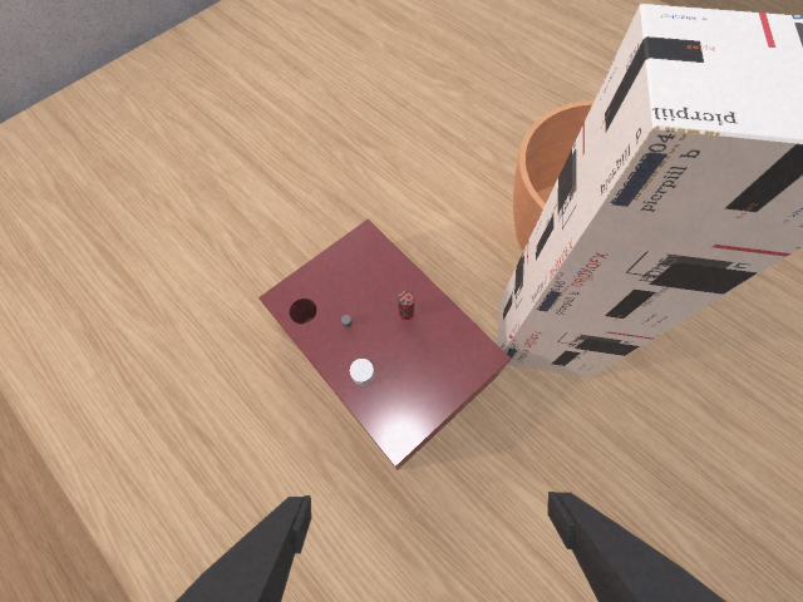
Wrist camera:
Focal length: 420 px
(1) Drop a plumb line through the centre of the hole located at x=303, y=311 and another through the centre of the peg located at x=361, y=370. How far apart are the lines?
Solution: 7cm
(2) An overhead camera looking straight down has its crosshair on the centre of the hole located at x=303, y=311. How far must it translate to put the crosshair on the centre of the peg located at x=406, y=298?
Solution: 8cm
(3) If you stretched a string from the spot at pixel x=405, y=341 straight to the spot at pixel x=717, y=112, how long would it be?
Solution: 22cm
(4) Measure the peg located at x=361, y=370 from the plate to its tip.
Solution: 1cm
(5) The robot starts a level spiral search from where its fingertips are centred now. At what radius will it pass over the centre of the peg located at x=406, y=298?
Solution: 12cm
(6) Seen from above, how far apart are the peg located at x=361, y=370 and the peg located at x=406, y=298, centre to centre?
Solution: 5cm
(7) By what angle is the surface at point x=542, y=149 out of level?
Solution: 81°
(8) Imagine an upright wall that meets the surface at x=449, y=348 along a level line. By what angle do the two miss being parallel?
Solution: 90°
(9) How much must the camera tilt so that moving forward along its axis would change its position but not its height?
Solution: 66°
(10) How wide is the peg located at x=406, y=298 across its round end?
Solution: 1cm
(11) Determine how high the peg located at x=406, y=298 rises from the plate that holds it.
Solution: 3cm
